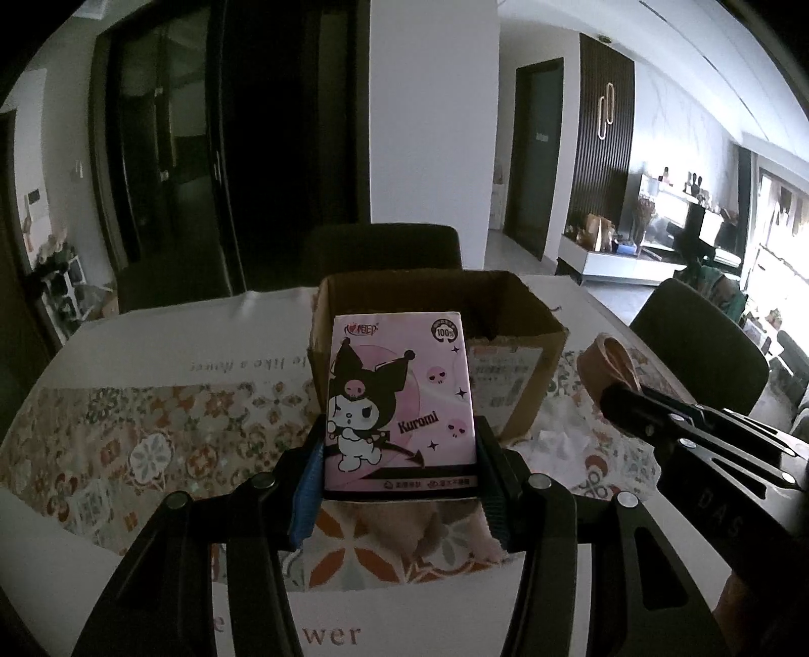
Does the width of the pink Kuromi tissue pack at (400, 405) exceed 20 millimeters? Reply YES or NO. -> YES
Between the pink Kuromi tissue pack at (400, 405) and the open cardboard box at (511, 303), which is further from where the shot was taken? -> The open cardboard box, by depth.
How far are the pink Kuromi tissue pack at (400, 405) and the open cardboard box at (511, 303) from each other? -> Around 0.308 meters, point to point.
